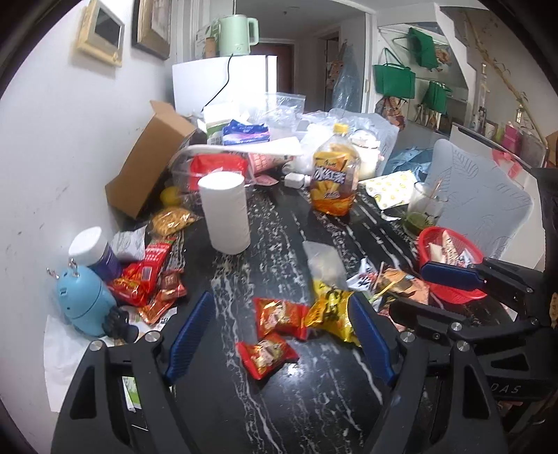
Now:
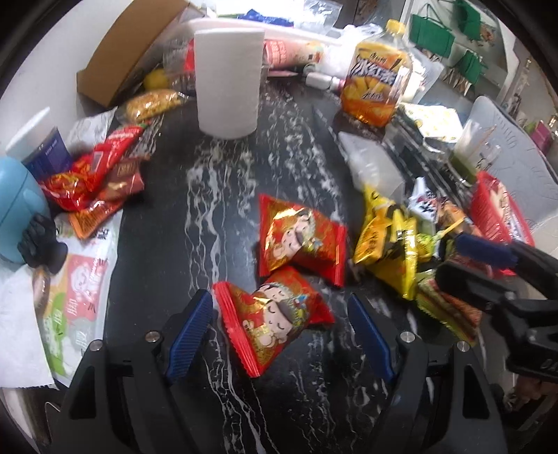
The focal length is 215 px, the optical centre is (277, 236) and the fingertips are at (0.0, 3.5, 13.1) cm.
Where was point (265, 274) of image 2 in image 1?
[262, 337]
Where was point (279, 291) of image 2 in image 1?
[266, 342]
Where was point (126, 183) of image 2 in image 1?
[174, 290]
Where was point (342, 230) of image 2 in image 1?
[306, 308]
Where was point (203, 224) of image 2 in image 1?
[226, 314]
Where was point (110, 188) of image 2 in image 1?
[163, 293]
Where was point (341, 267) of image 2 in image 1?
[304, 329]
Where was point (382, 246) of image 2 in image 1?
[322, 315]
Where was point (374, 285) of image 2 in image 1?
[327, 336]
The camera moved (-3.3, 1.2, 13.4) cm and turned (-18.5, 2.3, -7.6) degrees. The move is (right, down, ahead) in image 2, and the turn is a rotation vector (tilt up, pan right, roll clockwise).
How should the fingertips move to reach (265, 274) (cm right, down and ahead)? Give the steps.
Same point in image 1: (262, 337)
Lens distortion: too large to triangulate
Estimated depth ≈ 13.0 cm
Right of the camera = (x - centre x) * depth / focal length = (265 - 277) * 13.0 / 215 = -0.7 cm
Down from the camera = (y - centre y) * depth / focal length = (274 - 236) * 13.0 / 215 = 2.3 cm
From the fingertips = (right, down, depth) - fingertips = (-0.7, 2.3, 13.0) - (0.0, 3.5, 13.1) = (-0.7, -1.2, -0.1) cm
Would the fingertips close on that exact spot? maybe
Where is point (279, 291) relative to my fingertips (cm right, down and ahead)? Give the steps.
Same point in image 1: (266, 342)
Lens distortion: too large to triangulate
Estimated depth ≈ 10.4 cm
Right of the camera = (x - centre x) * depth / focal length = (279 - 277) * 10.4 / 215 = 0.1 cm
Down from the camera = (y - centre y) * depth / focal length = (291 - 236) * 10.4 / 215 = 2.7 cm
From the fingertips = (right, down, depth) - fingertips = (0.1, 2.7, 10.4) - (0.0, 3.5, 13.1) = (0.1, -0.8, -2.7) cm
Would the fingertips close on that exact spot? maybe
